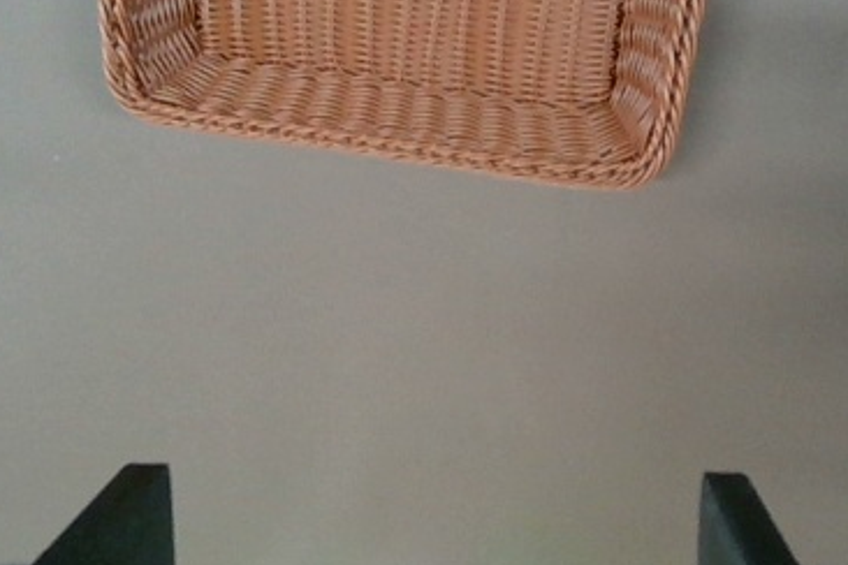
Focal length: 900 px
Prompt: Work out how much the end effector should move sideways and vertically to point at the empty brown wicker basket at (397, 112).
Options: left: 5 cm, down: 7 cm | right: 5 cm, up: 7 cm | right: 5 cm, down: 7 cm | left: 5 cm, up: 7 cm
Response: left: 5 cm, up: 7 cm

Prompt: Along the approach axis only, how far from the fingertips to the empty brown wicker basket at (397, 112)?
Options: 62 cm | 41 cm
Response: 41 cm

